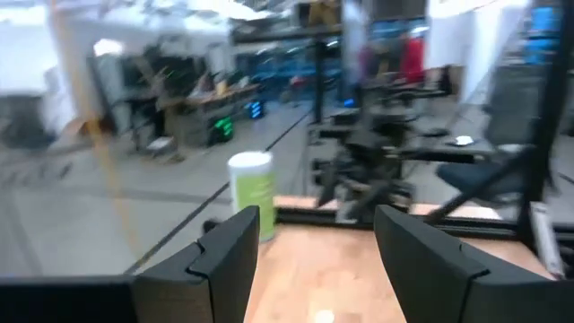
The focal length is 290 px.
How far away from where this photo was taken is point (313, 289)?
0.57m

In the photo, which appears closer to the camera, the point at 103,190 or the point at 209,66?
the point at 103,190

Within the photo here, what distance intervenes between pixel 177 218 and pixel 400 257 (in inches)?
110.39

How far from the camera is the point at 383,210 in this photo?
9.8 centimetres

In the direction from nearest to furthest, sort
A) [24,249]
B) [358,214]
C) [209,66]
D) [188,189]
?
[358,214] → [24,249] → [188,189] → [209,66]

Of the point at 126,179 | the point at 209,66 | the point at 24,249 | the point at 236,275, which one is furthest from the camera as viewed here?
the point at 209,66

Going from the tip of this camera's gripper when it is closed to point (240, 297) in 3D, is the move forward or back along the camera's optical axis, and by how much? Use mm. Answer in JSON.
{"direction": "back", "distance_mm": 28}

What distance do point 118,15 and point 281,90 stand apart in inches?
119.51

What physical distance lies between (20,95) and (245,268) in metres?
5.57

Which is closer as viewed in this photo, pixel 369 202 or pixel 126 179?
pixel 369 202

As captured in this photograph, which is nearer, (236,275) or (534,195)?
(236,275)

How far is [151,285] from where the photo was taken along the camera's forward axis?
1.59 inches

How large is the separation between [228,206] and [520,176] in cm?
248.0

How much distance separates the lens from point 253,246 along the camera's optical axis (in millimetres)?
93

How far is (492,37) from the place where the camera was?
4.49 meters

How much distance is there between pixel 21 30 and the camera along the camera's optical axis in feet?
13.21

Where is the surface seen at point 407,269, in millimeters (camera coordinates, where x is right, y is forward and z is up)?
(33, 81, -30)

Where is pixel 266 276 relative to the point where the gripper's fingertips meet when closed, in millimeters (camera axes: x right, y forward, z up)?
(-58, 506, -219)

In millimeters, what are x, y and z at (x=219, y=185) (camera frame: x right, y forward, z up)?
(-806, 3345, -241)

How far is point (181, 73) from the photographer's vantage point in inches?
187.95

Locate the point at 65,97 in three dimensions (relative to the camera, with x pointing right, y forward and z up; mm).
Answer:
(-3499, 4502, 1048)

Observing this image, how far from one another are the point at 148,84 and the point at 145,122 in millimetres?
664

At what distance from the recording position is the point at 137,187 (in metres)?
3.42

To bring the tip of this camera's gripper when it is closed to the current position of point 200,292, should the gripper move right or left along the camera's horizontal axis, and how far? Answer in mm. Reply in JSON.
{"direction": "left", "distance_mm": 27}

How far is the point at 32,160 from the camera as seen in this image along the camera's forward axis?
4256mm

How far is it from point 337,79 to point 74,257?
2.27 m

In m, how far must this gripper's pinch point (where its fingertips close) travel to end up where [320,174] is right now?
0.42
